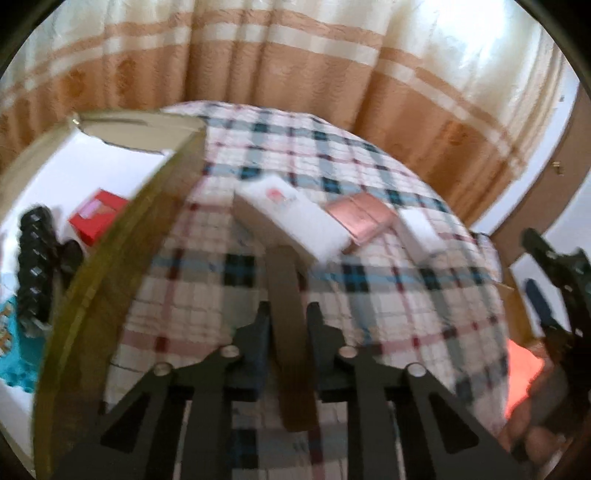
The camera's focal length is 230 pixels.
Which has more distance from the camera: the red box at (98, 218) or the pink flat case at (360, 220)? pink flat case
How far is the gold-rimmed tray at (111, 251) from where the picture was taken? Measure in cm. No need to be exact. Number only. 8
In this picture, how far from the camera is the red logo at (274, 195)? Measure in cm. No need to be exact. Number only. 15
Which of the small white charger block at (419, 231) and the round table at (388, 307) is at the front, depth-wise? round table
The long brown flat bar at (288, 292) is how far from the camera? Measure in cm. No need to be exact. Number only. 11
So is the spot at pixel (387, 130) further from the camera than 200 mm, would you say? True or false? True.
